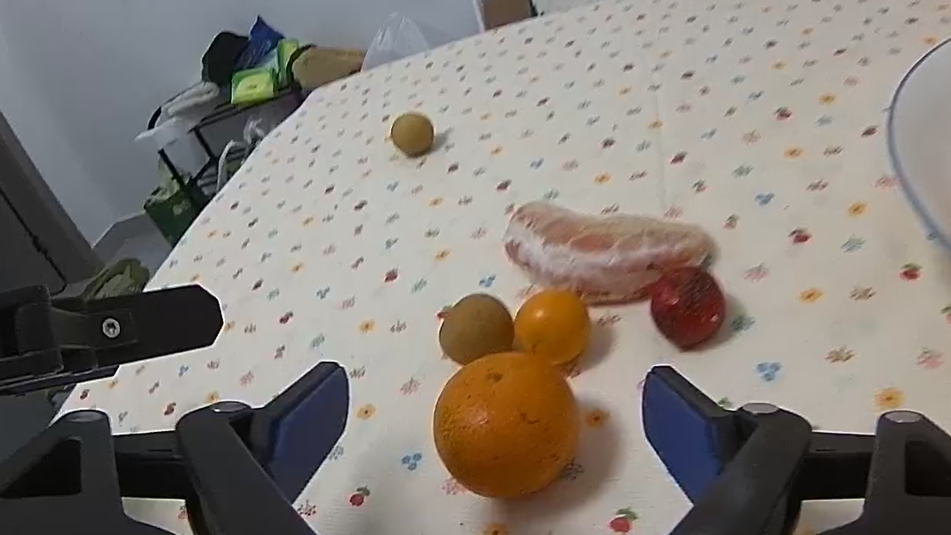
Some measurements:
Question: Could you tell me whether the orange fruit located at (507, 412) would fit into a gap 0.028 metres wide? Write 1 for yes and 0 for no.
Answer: 0

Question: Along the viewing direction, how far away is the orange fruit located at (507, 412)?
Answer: 0.170 metres.

